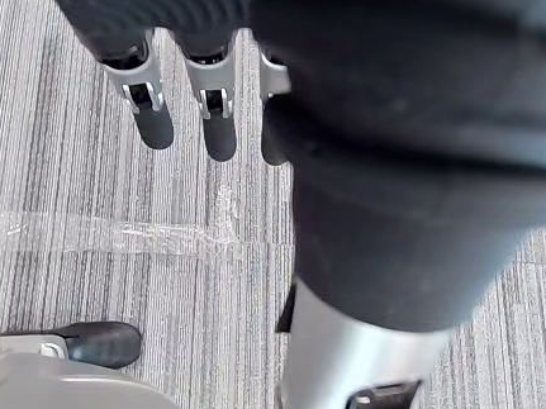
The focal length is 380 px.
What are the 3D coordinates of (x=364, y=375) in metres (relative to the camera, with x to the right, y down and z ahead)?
(0.015, 0.028, 0.063)

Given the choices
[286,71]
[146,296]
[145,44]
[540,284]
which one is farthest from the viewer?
[540,284]

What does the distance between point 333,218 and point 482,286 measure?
0.082 feet

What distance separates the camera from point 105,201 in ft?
1.984

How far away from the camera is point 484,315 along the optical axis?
32.04 inches

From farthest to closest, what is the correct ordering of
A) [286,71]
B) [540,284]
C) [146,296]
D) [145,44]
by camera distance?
[540,284], [146,296], [145,44], [286,71]

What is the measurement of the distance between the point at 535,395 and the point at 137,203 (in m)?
0.905

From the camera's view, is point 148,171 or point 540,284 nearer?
point 148,171

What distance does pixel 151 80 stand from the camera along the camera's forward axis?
0.134m

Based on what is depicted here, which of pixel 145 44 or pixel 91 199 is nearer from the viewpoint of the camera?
pixel 145 44

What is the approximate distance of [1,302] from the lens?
0.537 m

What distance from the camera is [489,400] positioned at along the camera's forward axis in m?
0.773

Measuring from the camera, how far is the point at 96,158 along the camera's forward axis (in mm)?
616

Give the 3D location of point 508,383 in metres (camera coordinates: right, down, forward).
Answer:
(0.491, 0.373, 0.802)

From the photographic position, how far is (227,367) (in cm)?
59.9

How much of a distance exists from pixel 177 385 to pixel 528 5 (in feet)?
2.073

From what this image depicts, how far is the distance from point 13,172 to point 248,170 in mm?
368

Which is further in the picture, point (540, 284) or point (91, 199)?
point (540, 284)

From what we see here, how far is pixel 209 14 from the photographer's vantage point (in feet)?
0.230

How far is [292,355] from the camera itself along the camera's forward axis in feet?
0.231

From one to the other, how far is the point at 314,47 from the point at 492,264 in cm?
3.7

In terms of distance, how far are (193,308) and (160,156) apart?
0.846ft

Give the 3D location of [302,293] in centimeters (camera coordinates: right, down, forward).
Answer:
(0.5, 1.5, 6.2)
